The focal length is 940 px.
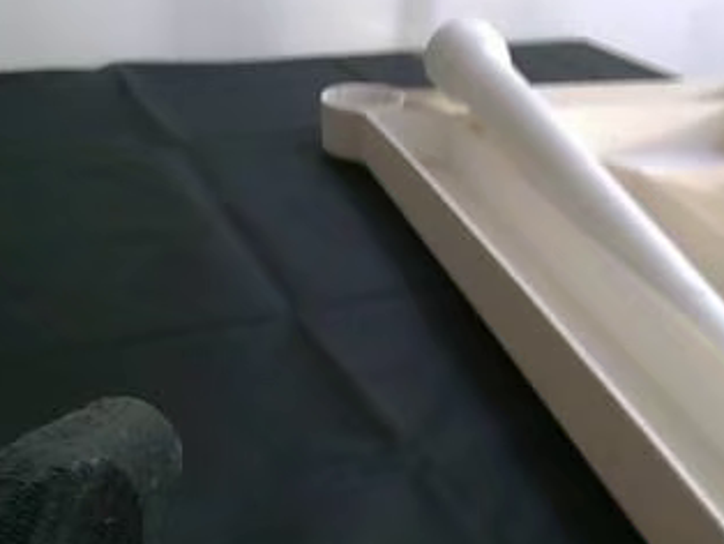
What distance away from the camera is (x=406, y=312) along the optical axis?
0.369 metres

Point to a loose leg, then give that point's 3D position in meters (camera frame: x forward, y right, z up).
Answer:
(586, 210), at (0.373, 0.089, 0.024)

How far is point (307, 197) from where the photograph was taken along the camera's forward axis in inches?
18.33

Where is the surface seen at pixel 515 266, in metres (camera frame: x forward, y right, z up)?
(0.395, 0.064, 0.002)

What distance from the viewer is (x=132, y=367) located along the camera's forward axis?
1.071 feet

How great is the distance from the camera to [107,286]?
0.376m

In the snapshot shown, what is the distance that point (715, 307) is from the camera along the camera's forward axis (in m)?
0.309

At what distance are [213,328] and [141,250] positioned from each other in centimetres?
7.2

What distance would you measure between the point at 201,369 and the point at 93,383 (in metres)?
0.036

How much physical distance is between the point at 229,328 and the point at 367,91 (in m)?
0.204

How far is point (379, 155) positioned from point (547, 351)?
19.6 centimetres

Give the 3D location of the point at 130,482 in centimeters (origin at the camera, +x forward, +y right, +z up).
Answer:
(8.4, -2.1, -1.9)

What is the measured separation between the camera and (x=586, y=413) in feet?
0.902

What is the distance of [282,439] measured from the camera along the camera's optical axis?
0.294 m

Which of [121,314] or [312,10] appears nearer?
[121,314]

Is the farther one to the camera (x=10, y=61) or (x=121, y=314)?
(x=10, y=61)

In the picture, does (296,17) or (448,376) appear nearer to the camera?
(448,376)

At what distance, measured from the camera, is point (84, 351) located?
1.095ft
